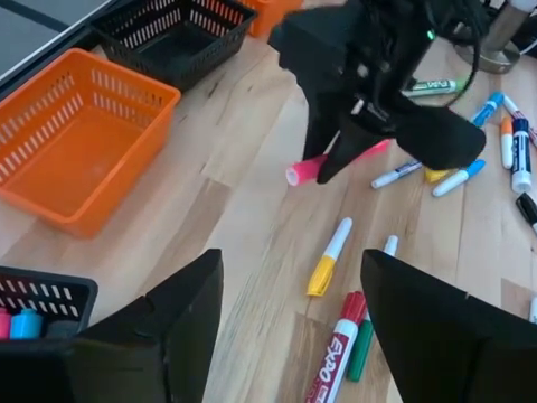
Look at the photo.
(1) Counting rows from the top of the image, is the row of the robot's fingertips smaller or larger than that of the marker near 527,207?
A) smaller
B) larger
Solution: B
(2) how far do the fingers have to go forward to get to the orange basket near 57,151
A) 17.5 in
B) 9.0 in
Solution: B
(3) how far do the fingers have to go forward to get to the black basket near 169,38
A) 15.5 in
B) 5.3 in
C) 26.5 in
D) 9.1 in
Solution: A
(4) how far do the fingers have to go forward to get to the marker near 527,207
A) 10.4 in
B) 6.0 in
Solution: A
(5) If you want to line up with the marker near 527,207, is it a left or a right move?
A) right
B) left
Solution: A
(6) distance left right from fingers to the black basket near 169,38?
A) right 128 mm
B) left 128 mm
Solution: B
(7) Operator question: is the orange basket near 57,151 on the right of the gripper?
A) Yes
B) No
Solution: B
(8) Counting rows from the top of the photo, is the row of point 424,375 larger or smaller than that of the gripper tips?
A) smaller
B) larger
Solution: B
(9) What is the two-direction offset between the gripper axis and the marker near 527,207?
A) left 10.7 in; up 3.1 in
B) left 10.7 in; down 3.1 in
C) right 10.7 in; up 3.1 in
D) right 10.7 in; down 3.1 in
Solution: D
